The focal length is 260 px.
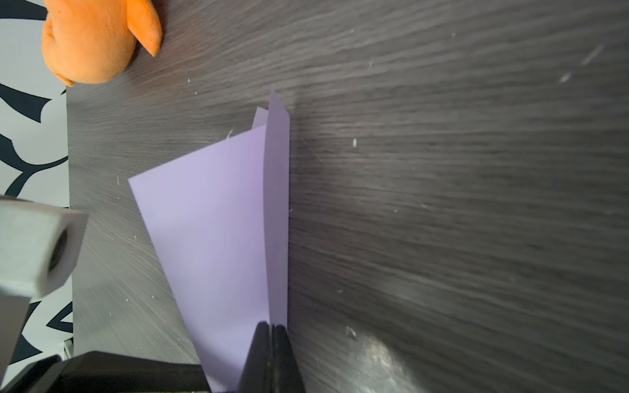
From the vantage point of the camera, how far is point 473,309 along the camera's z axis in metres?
0.086

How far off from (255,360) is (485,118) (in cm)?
9.2

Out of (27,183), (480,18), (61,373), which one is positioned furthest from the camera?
(27,183)

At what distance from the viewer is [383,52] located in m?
0.096

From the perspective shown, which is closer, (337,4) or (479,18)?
(479,18)

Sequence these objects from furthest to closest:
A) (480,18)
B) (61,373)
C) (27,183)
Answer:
(27,183), (61,373), (480,18)

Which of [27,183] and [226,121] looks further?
[27,183]

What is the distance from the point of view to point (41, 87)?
38.7 cm

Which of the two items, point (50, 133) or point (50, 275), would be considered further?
point (50, 133)

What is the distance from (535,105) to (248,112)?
0.365 feet

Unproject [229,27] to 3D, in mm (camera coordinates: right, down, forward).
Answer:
(-49, -90, 139)

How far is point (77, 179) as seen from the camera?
13.93 inches

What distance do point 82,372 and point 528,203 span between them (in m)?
0.180

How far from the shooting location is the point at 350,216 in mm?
106

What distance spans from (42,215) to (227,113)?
0.310 ft

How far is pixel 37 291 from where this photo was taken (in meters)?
0.082

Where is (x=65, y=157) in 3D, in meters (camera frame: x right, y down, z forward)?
(-0.475, -0.071, 0.428)

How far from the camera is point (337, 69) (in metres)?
0.106

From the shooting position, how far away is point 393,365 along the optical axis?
0.328ft

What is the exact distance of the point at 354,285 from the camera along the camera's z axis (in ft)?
0.349

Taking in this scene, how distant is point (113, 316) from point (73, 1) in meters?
0.297

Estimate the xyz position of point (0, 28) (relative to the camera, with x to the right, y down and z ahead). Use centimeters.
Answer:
(-50.1, -25.3, 33.8)
